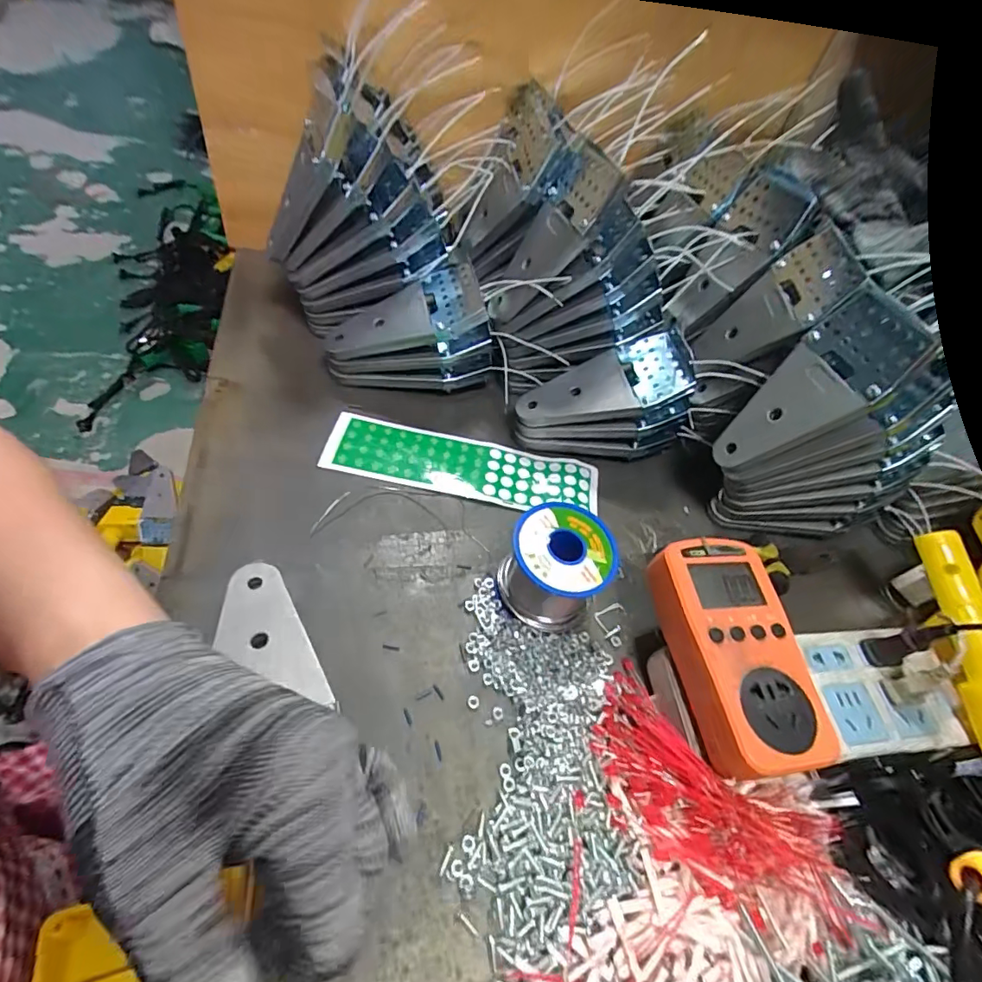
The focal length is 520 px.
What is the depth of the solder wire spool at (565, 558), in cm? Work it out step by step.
Edges: (555, 501), (555, 632)
True size ≈ 8.6 cm
Size in pixels = 632 - 501 = 131 px
Distance = focal length * true size / size in pixels = 520 * 8.6 / 131 = 34.1 cm
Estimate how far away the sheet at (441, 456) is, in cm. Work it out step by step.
Edges: (327, 440), (596, 498)
True size ≈ 22.5 cm
Size in pixels = sqrt((596 - 327)^2 + (498 - 440)^2) = 275 px
Distance = focal length * true size / size in pixels = 520 * 22.5 / 275 = 42.5 cm
